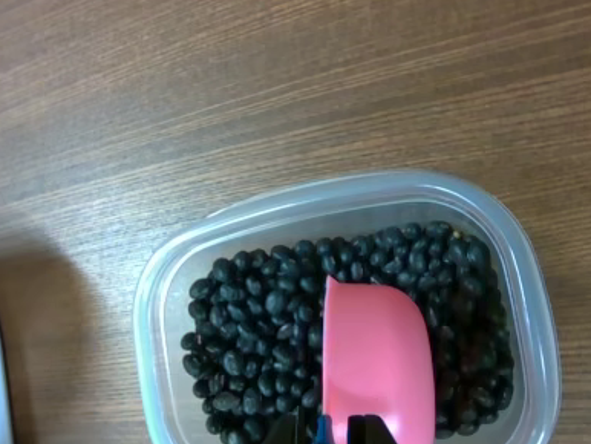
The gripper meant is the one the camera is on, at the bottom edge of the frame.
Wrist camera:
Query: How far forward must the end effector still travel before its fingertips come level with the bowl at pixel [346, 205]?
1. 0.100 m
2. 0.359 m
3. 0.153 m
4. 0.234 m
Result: 1
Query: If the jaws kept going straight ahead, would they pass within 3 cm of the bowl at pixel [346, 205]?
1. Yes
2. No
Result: 1
